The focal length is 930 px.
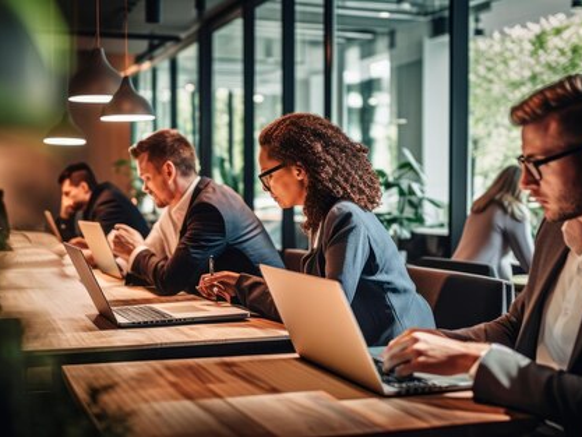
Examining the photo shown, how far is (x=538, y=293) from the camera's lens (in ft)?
6.74

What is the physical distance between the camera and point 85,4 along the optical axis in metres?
9.69

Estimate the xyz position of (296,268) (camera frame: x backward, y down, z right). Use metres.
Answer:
(-4.08, 0.22, 0.02)

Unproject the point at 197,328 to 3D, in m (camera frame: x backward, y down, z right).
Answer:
(-2.73, 0.32, -0.27)

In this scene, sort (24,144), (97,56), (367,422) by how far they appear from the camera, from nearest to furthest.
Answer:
1. (24,144)
2. (367,422)
3. (97,56)

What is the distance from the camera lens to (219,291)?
3232 millimetres

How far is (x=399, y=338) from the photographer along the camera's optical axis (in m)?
1.85

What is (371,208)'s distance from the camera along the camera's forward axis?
2961 millimetres

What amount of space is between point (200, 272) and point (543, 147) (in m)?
2.04

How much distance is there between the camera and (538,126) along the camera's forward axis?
1.90m

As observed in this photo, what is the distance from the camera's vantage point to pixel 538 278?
2.10m

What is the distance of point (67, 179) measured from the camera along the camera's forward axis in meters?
6.98

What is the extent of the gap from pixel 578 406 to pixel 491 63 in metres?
4.58

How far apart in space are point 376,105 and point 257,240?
12.5 feet

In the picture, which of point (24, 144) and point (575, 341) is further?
point (575, 341)

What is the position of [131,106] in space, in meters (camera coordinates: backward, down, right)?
(-5.10, -0.61, -0.87)

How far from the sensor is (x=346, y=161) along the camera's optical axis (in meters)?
2.96

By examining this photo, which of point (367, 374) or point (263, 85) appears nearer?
point (367, 374)

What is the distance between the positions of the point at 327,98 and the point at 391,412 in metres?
5.46

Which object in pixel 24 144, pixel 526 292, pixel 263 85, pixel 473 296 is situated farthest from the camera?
pixel 263 85

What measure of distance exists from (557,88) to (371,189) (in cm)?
118

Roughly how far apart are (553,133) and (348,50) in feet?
18.4

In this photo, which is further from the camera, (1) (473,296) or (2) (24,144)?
(1) (473,296)
